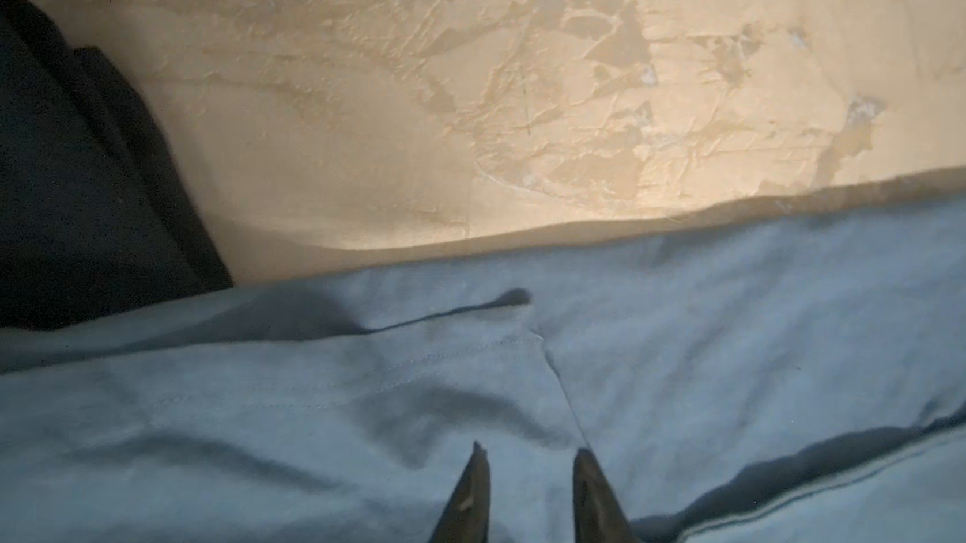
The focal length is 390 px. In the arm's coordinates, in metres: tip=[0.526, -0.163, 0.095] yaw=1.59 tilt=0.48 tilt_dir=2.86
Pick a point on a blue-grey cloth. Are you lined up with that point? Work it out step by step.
Blue-grey cloth: pixel (827, 388)
Going straight down, the gripper lands at: (502, 373)
Error right in the picture: about 0.159 m
Error up in the picture: about -0.014 m
Picture right, in the arm's axes = (cos(yaw), sin(yaw)) = (cos(1.59), sin(1.59)) = (-0.019, 1.000)
Picture up, in the arm's axes = (-sin(yaw), cos(yaw)) = (-1.000, -0.019)
Move = error right * picture right + error up * picture up = 0.159 * (-0.019, 1.000) + (-0.014) * (-1.000, -0.019) = (0.011, 0.159) m
New position = tip + move = (0.526, -0.163) + (0.011, 0.159) = (0.537, -0.004) m
Length of the move = sqrt(0.011^2 + 0.159^2) = 0.159 m
Lined up (within 0.02 m)? 0.159 >= 0.02, so no
